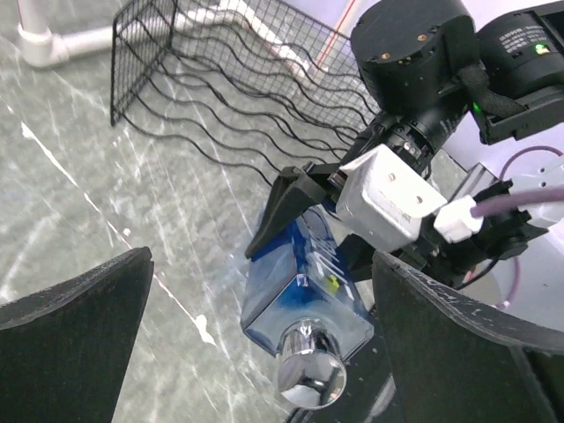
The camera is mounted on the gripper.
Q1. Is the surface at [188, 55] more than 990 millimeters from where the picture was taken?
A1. no

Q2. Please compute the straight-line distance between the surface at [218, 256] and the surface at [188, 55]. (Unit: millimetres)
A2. 345 millimeters

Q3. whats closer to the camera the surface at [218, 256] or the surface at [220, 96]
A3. the surface at [218, 256]

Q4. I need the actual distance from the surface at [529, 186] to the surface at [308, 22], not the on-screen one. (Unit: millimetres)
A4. 571 millimeters

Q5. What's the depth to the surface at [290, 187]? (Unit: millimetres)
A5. 257 millimeters

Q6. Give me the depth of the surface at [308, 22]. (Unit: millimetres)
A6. 813 millimeters

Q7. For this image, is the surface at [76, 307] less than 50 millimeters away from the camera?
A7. no

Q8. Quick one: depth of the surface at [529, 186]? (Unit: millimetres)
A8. 452 millimeters

